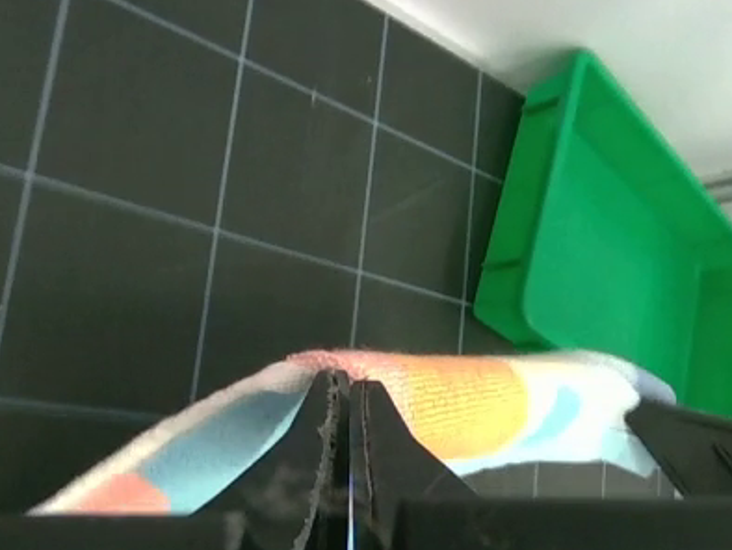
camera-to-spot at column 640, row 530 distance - 3.3cm.
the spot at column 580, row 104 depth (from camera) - 63.6cm.
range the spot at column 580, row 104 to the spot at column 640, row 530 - 64.7cm.
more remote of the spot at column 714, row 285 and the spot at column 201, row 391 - The spot at column 714, row 285.
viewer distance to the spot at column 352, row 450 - 10.0cm.
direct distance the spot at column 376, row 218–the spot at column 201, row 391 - 17.5cm.
